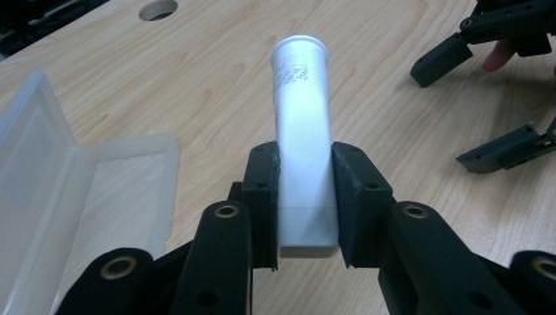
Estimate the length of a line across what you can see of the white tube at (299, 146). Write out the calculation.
Real size ≈ 1.8 cm
Endpoints: (280, 147), (330, 145)
Size in pixels = √((330 − 280)² + (147 − 145)²) = 50 px
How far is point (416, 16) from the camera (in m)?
0.28
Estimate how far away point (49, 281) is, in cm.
17.3
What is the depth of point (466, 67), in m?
0.24
